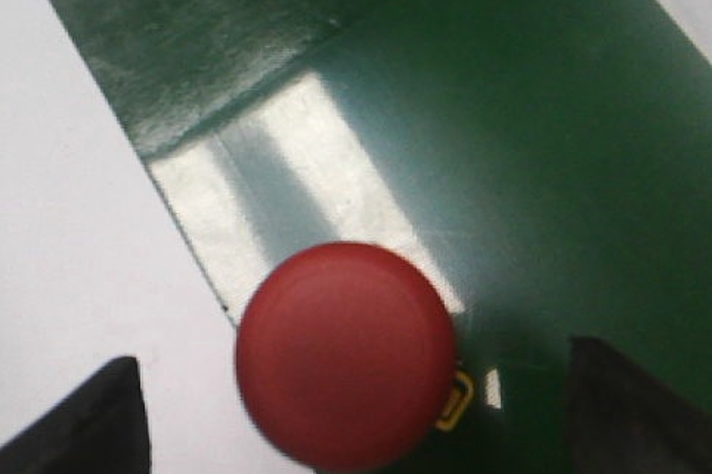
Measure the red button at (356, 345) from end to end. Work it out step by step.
Actual size ≈ 2.8 cm
Edge pixels: (266, 436), (425, 277)
Apparent size = √((425 − 266)² + (436 − 277)²) = 225 px
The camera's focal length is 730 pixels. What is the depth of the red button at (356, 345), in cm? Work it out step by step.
Distance from the camera = focal length × actual size / apparent size = 730 × 2.8 / 225 = 9.1 cm
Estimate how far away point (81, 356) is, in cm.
27.4
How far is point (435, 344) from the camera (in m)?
0.091
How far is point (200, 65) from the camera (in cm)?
21.7
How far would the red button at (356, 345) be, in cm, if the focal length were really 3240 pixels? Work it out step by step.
Distance from the camera = focal length × actual size / apparent size = 3240 × 2.8 / 225 = 40.3 cm
